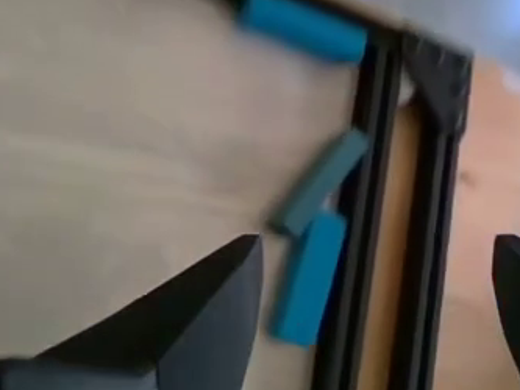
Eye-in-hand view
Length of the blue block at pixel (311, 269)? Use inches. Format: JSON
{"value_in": 3.0}

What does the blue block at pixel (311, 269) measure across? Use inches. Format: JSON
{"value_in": 1.1}

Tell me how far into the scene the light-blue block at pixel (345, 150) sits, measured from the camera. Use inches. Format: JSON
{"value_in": 12.0}

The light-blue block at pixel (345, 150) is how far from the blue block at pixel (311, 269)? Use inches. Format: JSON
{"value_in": 2.9}

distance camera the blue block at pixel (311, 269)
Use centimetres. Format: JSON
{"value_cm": 29.6}

